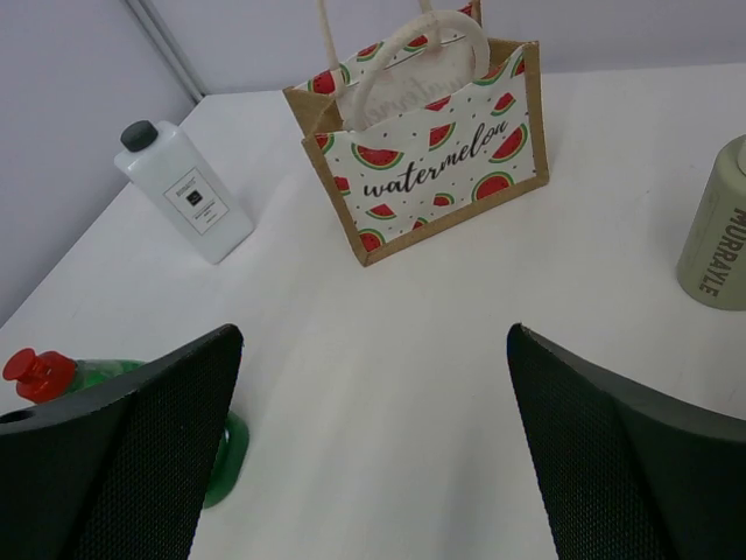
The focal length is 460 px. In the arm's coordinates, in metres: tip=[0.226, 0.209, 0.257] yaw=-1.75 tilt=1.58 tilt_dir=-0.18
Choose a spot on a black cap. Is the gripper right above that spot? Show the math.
Black cap: pixel (141, 133)
Going straight down, the gripper lands at: (488, 507)
Gap right in the image: about -0.267 m
Gap up in the image: about 0.324 m
Image right, in the arm's axes = (cos(yaw), sin(yaw)) = (cos(-1.75), sin(-1.75)) = (-0.178, -0.984)
Image up, in the arm's axes = (-sin(yaw), cos(yaw)) = (0.984, -0.178)
Move = gap right * image right + gap up * image up = -0.267 * (-0.178, -0.984) + 0.324 * (0.984, -0.178) = (0.366, 0.205) m
Goal = tip + move = (0.226, 0.209) + (0.366, 0.205) = (0.592, 0.414) m
Distance to move = sqrt(0.366^2 + 0.205^2) = 0.420 m
Lined up (within 0.02 m)? 0.420 >= 0.02, so no
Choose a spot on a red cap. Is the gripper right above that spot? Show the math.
Red cap: pixel (44, 376)
Going straight down, the gripper lands at: (488, 507)
Gap right in the image: about -0.225 m
Gap up in the image: about 0.046 m
Image right, in the arm's axes = (cos(yaw), sin(yaw)) = (cos(-1.75), sin(-1.75)) = (-0.178, -0.984)
Image up, in the arm's axes = (-sin(yaw), cos(yaw)) = (0.984, -0.178)
Move = gap right * image right + gap up * image up = -0.225 * (-0.178, -0.984) + 0.046 * (0.984, -0.178) = (0.085, 0.213) m
Goal = tip + move = (0.226, 0.209) + (0.085, 0.213) = (0.311, 0.422) m
Distance to move = sqrt(0.085^2 + 0.213^2) = 0.229 m
Lined up (within 0.02 m)? 0.229 >= 0.02, so no
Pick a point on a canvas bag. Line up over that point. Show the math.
Canvas bag: pixel (423, 128)
Going straight down, the gripper lands at: (488, 507)
Gap right in the image: about 0.007 m (measured in the arm's xy plane; from this camera angle, the point appears left of the landing spot)
Gap up in the image: about 0.266 m
Image right, in the arm's axes = (cos(yaw), sin(yaw)) = (cos(-1.75), sin(-1.75)) = (-0.178, -0.984)
Image up, in the arm's axes = (-sin(yaw), cos(yaw)) = (0.984, -0.178)
Move = gap right * image right + gap up * image up = 0.007 * (-0.178, -0.984) + 0.266 * (0.984, -0.178) = (0.260, -0.054) m
Goal = tip + move = (0.226, 0.209) + (0.260, -0.054) = (0.486, 0.155) m
Distance to move = sqrt(0.260^2 + (-0.054)^2) = 0.266 m
Already lined up (within 0.02 m)? 0.266 >= 0.02, so no
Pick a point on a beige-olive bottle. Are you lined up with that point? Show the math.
Beige-olive bottle: pixel (711, 271)
Going straight down, the gripper lands at: (488, 507)
Gap right in the image: about 0.192 m
Gap up in the image: about 0.139 m
Image right, in the arm's axes = (cos(yaw), sin(yaw)) = (cos(-1.75), sin(-1.75)) = (-0.178, -0.984)
Image up, in the arm's axes = (-sin(yaw), cos(yaw)) = (0.984, -0.178)
Move = gap right * image right + gap up * image up = 0.192 * (-0.178, -0.984) + 0.139 * (0.984, -0.178) = (0.103, -0.214) m
Goal = tip + move = (0.226, 0.209) + (0.103, -0.214) = (0.329, -0.005) m
Distance to move = sqrt(0.103^2 + (-0.214)^2) = 0.237 m
Lined up (within 0.02 m)? 0.237 >= 0.02, so no
